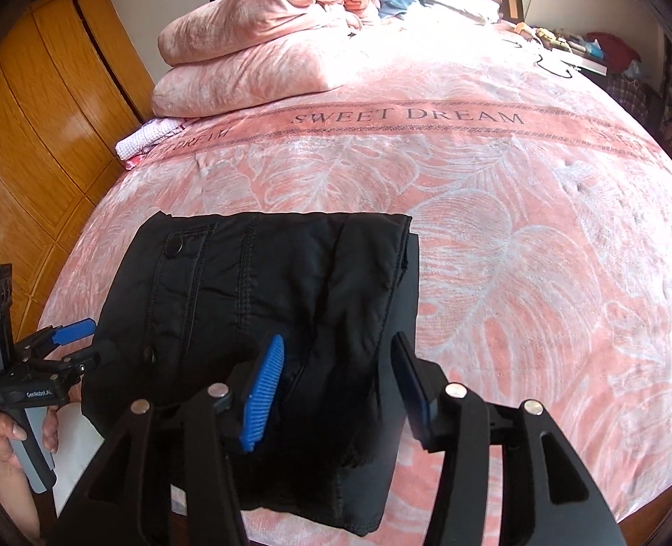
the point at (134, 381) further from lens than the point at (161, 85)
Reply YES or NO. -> NO
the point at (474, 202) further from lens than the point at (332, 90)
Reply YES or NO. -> NO
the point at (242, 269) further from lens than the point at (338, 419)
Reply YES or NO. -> YES
